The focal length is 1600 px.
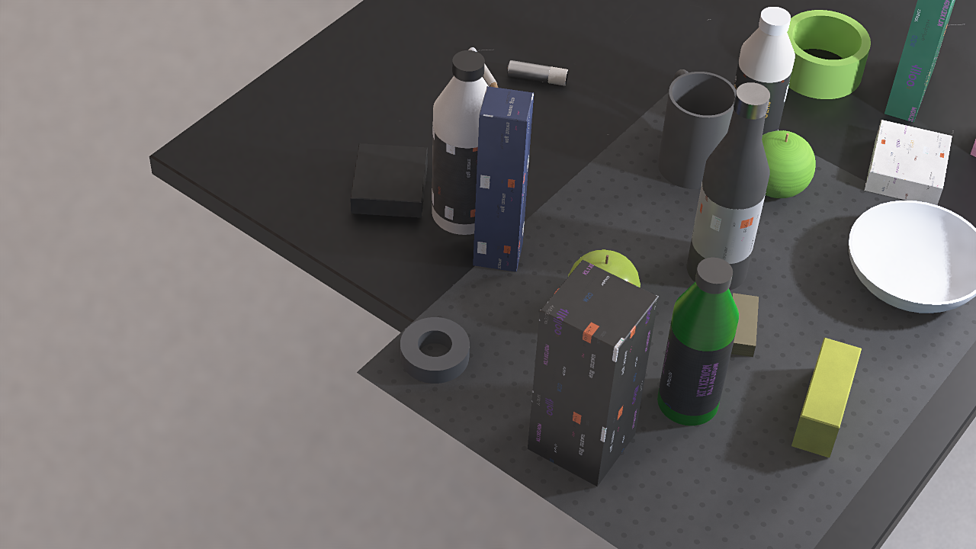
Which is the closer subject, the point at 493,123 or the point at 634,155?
the point at 493,123

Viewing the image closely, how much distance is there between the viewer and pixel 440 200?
1591 mm

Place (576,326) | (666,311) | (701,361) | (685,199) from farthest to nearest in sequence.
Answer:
(685,199), (666,311), (701,361), (576,326)

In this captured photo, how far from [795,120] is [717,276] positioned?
45.9cm

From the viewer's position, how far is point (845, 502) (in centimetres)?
141.1

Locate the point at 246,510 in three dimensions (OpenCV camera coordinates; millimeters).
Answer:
(-350, 342, 2327)

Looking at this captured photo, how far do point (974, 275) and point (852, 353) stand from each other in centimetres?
19.2

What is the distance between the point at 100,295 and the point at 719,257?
1.355 metres

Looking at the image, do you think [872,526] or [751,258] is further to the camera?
[751,258]

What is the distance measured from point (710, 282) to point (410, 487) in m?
1.112

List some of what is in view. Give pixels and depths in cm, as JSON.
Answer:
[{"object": "bottle", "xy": [733, 188], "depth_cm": 147.0}]

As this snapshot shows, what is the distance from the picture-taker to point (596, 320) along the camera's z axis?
1.290 meters

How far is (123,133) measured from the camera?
284.9 cm

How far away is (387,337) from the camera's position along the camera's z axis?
255.4cm

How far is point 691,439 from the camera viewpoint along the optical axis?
1451mm

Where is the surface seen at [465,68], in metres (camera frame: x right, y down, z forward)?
(-0.021, -0.190, 1.479)

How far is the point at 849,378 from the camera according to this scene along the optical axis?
144.5cm

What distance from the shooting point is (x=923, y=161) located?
166.5 cm
